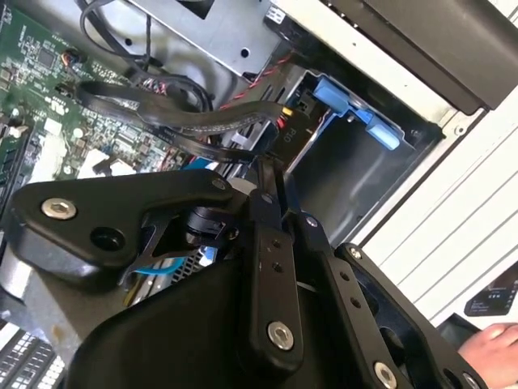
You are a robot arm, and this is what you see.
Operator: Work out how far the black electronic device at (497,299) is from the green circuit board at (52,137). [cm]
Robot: 67.8
